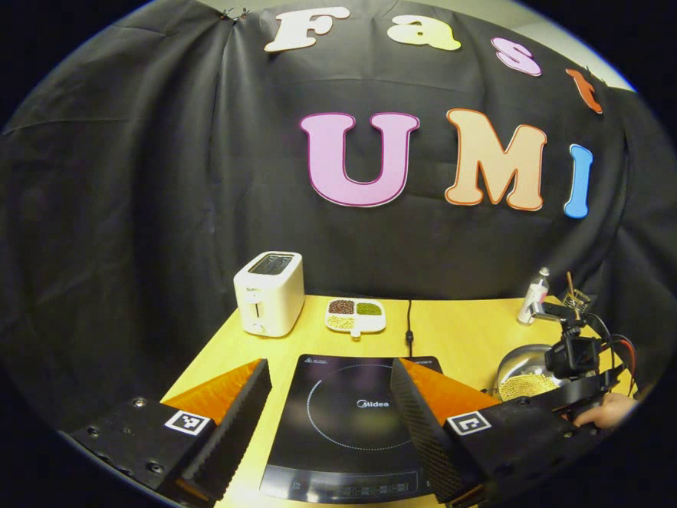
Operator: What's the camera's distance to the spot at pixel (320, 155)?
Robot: ~619 millimeters
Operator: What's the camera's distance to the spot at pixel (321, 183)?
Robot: ~649 millimeters
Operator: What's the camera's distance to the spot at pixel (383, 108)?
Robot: ~543 millimeters
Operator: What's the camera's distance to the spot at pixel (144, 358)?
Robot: ~494 millimeters
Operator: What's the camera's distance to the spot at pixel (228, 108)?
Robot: ~589 millimeters
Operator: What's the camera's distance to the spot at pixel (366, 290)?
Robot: ~743 millimeters
